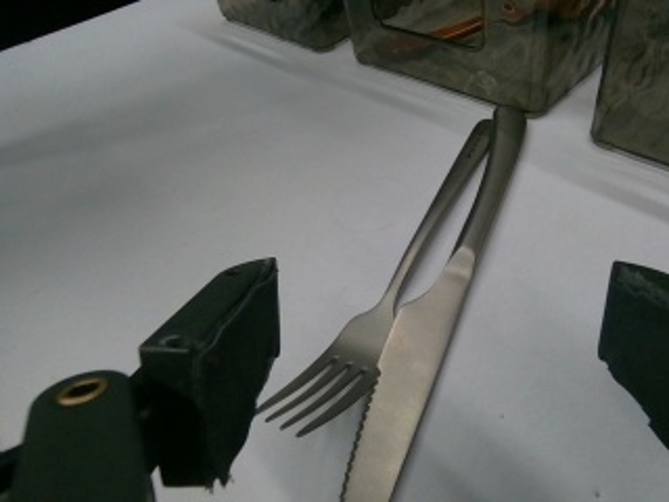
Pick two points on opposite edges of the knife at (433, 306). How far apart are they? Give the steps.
True size ≈ 1.8 cm
Opposite edges: (415, 300), (458, 316)
Size in pixels = √((458 − 415)² + (316 − 300)²) = 46 px
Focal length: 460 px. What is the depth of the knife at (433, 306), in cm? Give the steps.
Distance from the camera = focal length × true size / size in pixels = 460 × 1.8 / 46 = 18.0 cm
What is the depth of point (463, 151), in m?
0.23
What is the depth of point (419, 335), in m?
0.17
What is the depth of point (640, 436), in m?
0.13
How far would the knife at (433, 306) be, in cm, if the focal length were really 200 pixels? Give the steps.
Distance from the camera = focal length × true size / size in pixels = 200 × 1.8 / 46 = 7.8 cm
